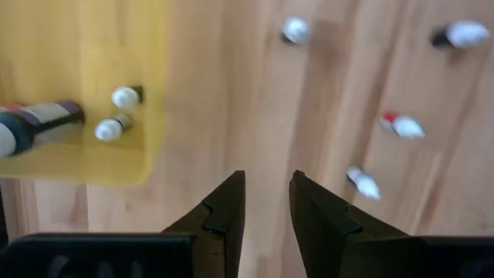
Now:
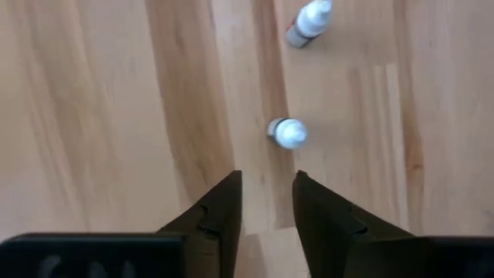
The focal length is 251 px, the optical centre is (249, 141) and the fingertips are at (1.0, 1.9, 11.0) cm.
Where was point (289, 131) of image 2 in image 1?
[363, 184]
